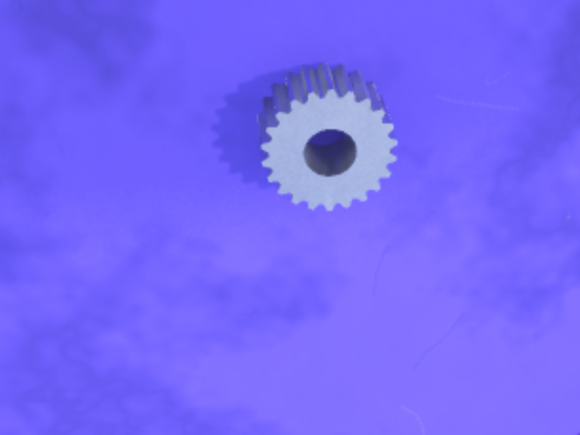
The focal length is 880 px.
Q: distance from camera to the point at (x=324, y=177)? Round it. Reply in plain English.
A: That's 0.19 metres.
Q: How far does the gear at (x=326, y=162) lie from the point of view of this shot? Round it. Reply in plain English.
A: The camera is 0.20 metres from the gear at (x=326, y=162).
Q: depth from camera for the point at (x=286, y=424)
Round it. Reply in plain English.
A: It's about 0.25 metres away.
Q: The point at (x=314, y=350) is less than 0.097 metres from camera, true?
A: No.
Q: how far between the gear at (x=326, y=162) and the point at (x=189, y=168)
Round it. Reply in plain English.
A: 0.03 metres
Q: How far apart, point to point, are the point at (x=411, y=333) and the point at (x=120, y=270)? Round it. Reply in plain English.
A: Best guess: 0.08 metres.
Q: How far back from the lens is the point at (x=189, y=168)? Round it. Reply in plain English.
A: Estimated at 0.20 metres.
Q: Quick sanity check: the point at (x=120, y=270) more than 0.5 metres out from the camera?
A: No.
